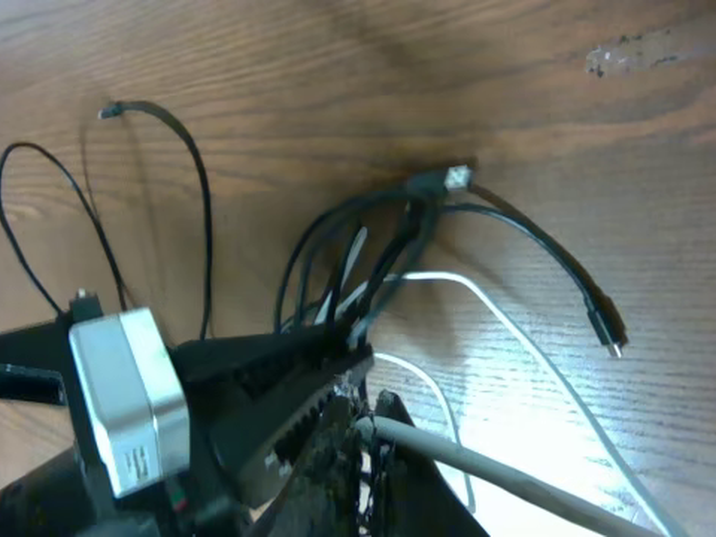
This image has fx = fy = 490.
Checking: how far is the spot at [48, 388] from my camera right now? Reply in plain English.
Estimated at 0.145 m.
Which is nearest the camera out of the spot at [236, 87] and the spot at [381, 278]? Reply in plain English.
The closer one is the spot at [381, 278].
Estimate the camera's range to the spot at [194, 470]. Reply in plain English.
0.175 m from the camera.
